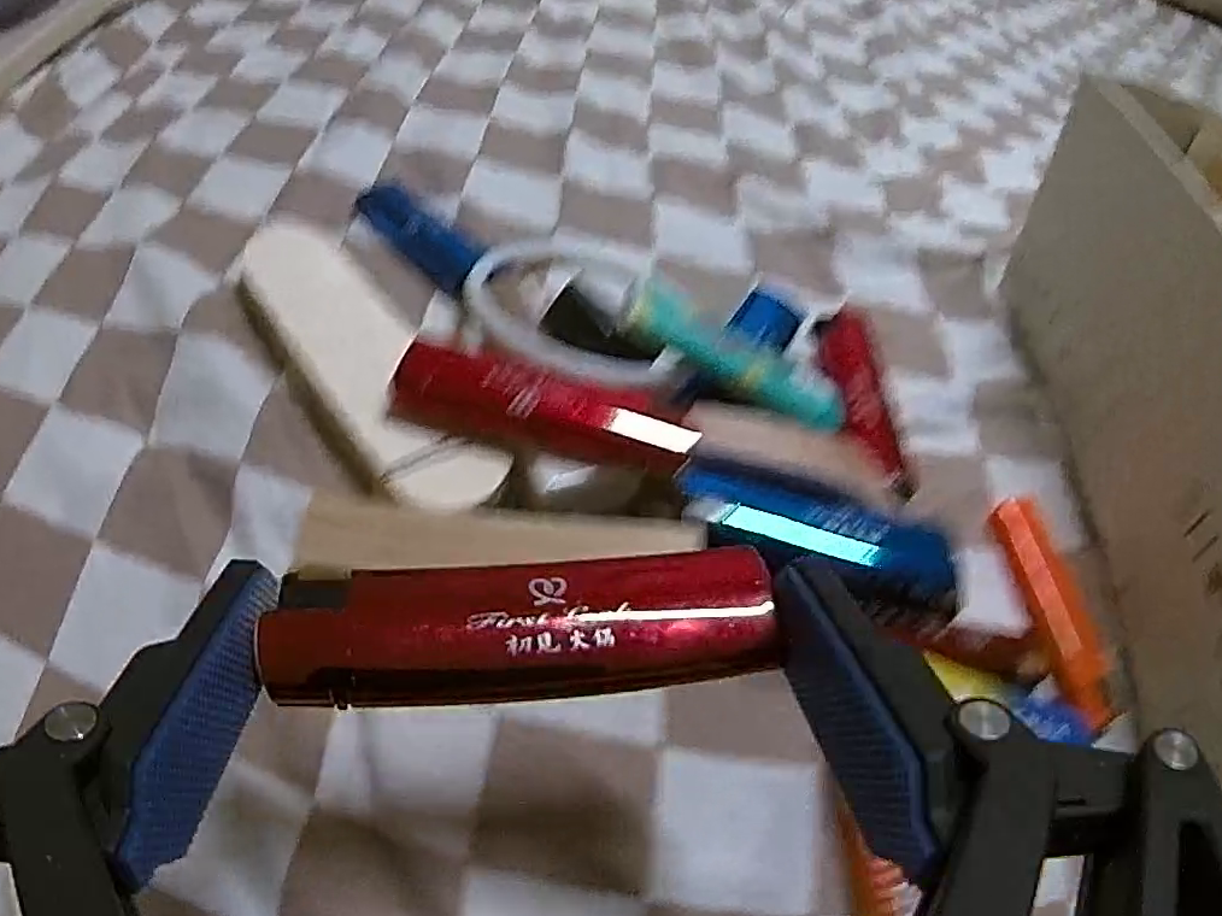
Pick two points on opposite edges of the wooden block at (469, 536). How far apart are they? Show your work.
Actual span ≈ 9.9 cm
Edges: (300, 530), (703, 545)
Span in the image = √((703 − 300)² + (545 − 530)²) = 403 px
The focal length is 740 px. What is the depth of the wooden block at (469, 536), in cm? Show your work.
Distance = focal length × actual span / span in the image = 740 × 9.9 / 403 = 18.2 cm
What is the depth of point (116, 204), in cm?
28.2
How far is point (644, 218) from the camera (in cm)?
30.1
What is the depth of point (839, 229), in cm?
30.3
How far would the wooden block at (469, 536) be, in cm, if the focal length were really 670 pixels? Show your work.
Distance = focal length × actual span / span in the image = 670 × 9.9 / 403 = 16.5 cm
